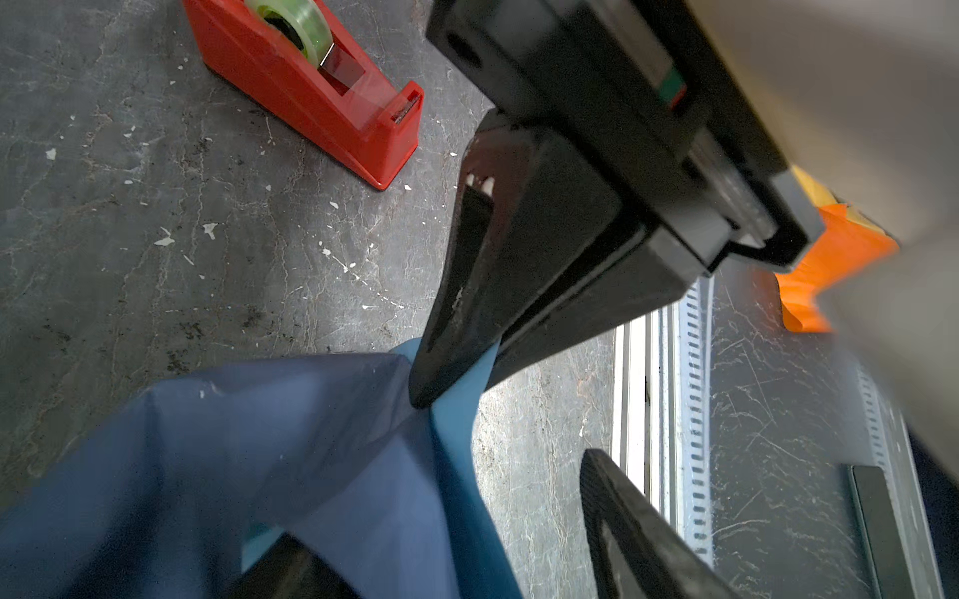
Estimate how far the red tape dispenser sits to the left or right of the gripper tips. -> 4.8in left
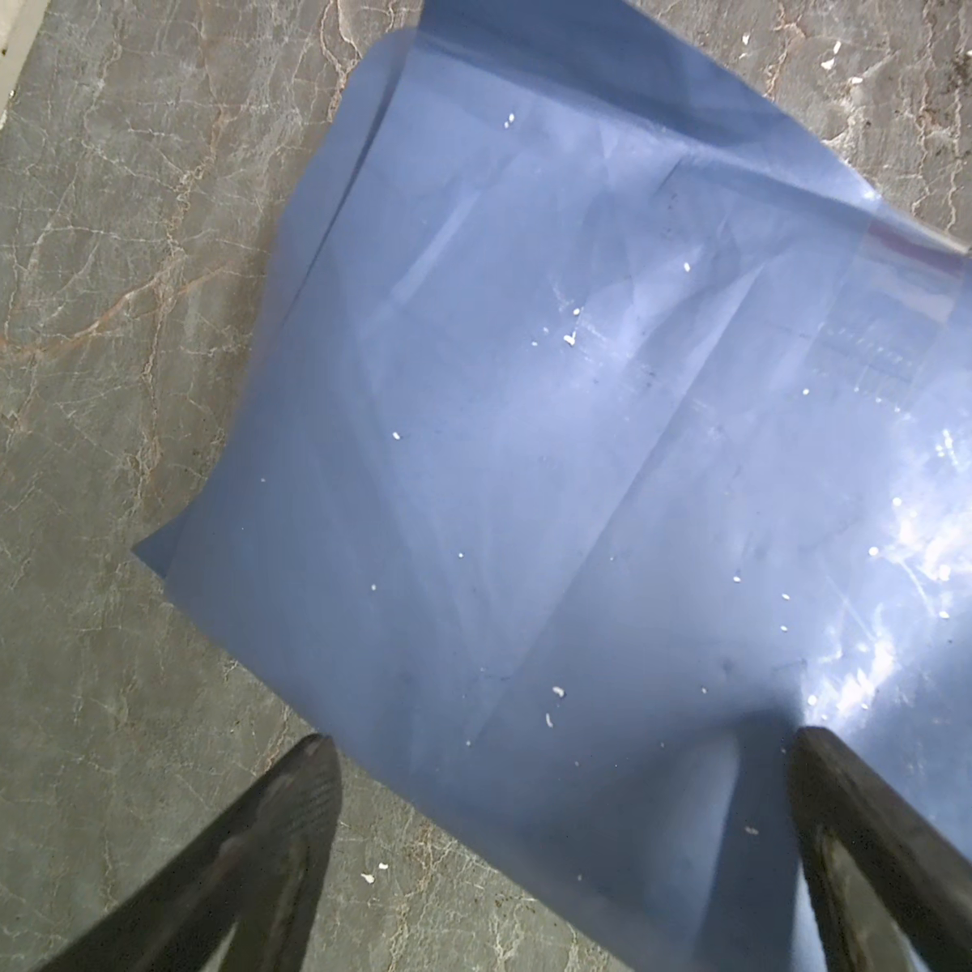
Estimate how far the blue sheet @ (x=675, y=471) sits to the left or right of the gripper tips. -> 0.8in right
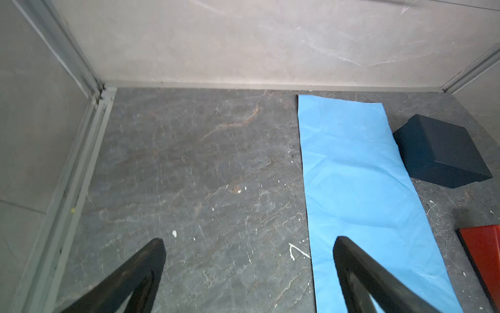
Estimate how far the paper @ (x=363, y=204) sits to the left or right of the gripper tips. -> 9.6in right
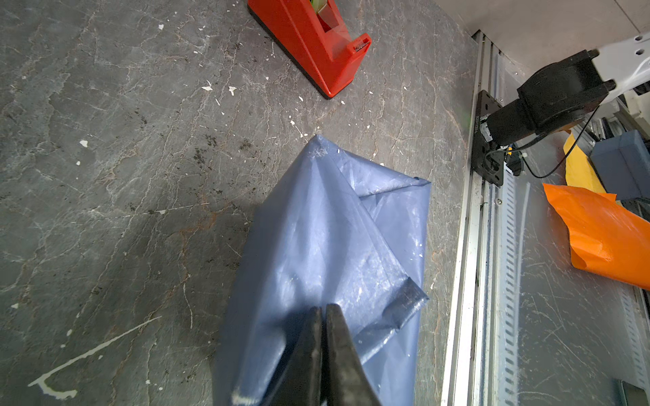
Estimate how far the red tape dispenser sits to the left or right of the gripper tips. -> 0.7in left
